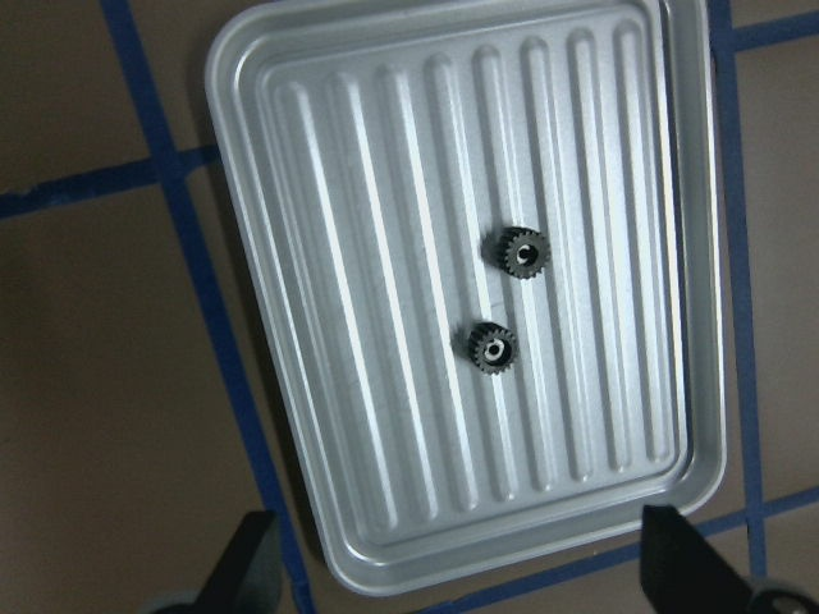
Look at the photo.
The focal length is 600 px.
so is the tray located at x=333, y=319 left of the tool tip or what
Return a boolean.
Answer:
True
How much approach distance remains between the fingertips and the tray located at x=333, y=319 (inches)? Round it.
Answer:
Approximately 4 inches.
